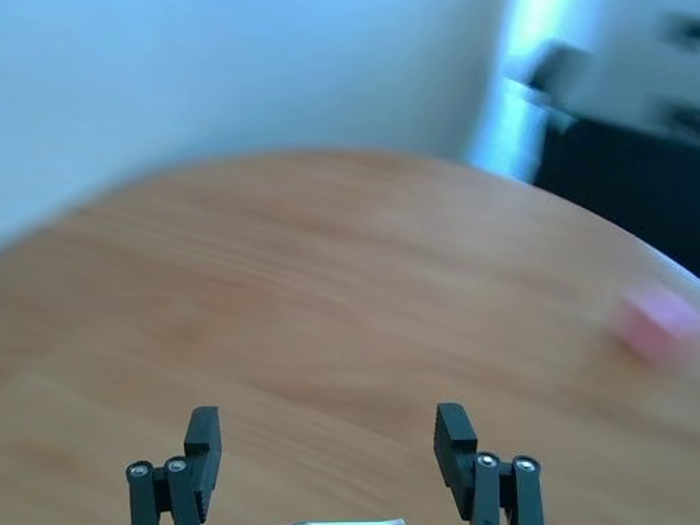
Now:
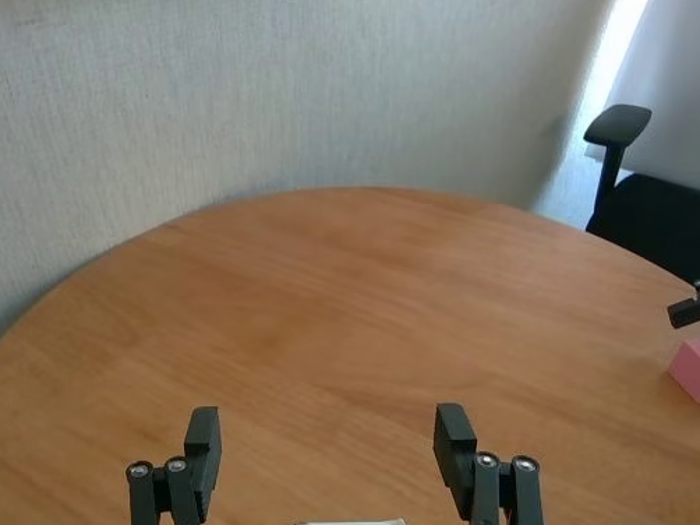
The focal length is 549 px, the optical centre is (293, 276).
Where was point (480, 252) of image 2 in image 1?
[419, 214]
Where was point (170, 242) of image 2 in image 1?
[77, 227]
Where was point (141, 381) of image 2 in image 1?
[46, 398]
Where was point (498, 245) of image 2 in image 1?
[438, 205]
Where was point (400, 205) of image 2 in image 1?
[332, 168]
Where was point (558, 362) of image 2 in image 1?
[507, 332]
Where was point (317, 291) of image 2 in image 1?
[245, 272]
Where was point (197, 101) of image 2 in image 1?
[91, 62]
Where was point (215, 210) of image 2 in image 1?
[127, 186]
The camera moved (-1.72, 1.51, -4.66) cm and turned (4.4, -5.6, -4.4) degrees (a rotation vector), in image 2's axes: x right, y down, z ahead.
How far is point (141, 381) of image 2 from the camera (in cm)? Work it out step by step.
In image 1: (46, 398)
Lens distortion: small
Without the rotation = (46, 398) rotated by (-4.4, 5.6, 4.4) degrees = (94, 420)
Disparity in x = 94 − 141 = -47 px
Pixels from centre = 94 − 293 = -199 px
Depth = (focal length × move right − pixels from centre × move ahead) ÷ disparity = (549 × (-1.72) − (-199) × (-4.66)) ÷ (-47) = (-944.28 − 927.34) ÷ (-47) = -1871.62 ÷ (-47) = 39.8 cm
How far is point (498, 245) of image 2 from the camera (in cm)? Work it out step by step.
In image 1: (438, 205)
Lens distortion: small
Without the rotation = (438, 205) rotated by (-4.4, 5.6, 4.4) degrees = (500, 260)
Disparity in y = 260 − 245 = 15 px
Pixels from centre = 260 − 276 = -16 px
Depth = (focal length × move down − pixels from centre × move ahead) ÷ disparity = (549 × 1.51 − (-16) × (-4.66)) ÷ 15 = (828.99 − 74.56) ÷ 15 = 754.43 ÷ 15 = 50.3 cm
